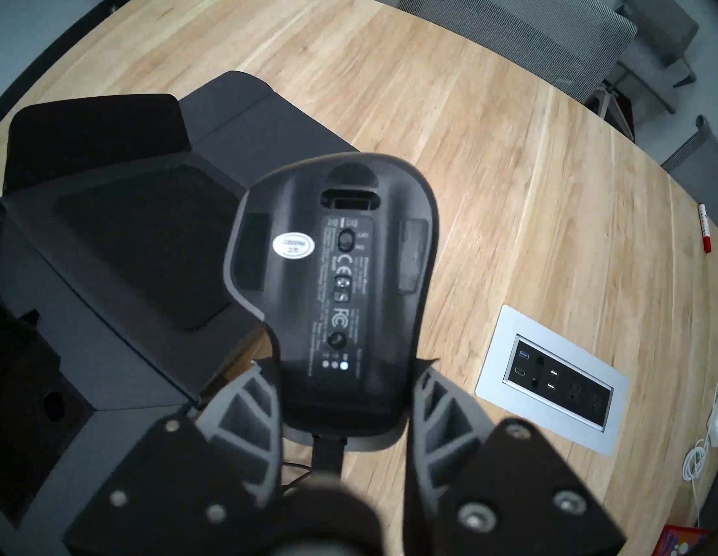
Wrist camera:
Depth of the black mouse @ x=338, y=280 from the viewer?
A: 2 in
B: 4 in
B
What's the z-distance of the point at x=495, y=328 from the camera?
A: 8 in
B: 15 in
B
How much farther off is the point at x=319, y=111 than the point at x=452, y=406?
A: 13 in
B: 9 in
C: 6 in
A
